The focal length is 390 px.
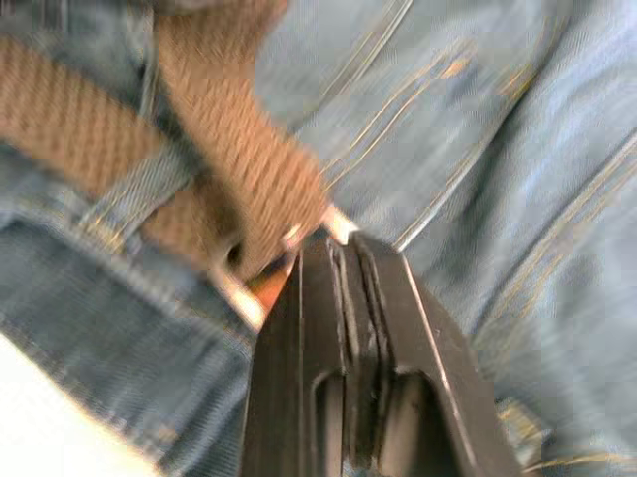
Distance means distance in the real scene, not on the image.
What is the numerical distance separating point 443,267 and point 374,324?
3.24 inches

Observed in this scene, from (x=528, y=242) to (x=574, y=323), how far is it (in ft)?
0.105

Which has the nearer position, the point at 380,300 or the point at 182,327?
the point at 380,300

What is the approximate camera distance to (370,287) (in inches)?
2.70

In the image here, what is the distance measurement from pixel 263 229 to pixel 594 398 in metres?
0.119

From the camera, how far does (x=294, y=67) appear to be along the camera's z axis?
6.89 inches

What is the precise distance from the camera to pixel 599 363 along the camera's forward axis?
132 millimetres

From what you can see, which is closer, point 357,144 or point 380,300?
point 380,300

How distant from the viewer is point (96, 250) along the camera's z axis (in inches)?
4.96

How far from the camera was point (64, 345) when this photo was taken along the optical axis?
0.123 metres

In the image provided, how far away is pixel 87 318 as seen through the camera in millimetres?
125

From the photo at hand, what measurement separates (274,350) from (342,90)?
134mm

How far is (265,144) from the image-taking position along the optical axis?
0.375ft

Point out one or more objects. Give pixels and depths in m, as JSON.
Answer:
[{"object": "silver buckle", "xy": [338, 225], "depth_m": 0.127}]

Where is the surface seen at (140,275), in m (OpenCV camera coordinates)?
(-0.058, 0.013, 0.126)

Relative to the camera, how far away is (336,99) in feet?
0.546

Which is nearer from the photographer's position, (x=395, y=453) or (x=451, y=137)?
(x=395, y=453)

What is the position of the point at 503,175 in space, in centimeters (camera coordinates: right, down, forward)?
(7.1, -2.3, 15.2)
